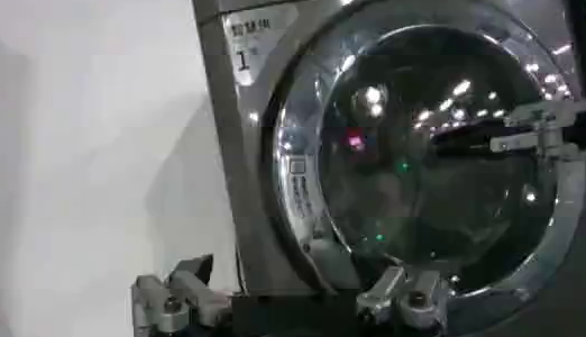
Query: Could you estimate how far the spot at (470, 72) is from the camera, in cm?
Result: 66 centimeters.
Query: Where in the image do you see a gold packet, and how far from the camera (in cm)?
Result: This image doesn't seem to have a gold packet in it.
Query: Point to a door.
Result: (431, 156)
